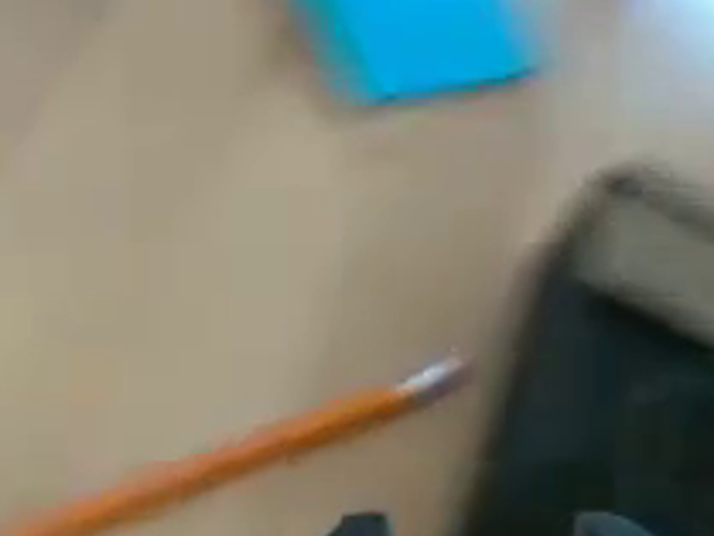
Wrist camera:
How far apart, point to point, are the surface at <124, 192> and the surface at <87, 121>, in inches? 1.0
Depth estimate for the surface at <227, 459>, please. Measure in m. 0.273
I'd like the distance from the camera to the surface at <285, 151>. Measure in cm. 34.0
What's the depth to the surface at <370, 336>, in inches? 12.3
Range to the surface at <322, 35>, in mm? 371
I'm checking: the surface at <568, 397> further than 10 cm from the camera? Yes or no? Yes
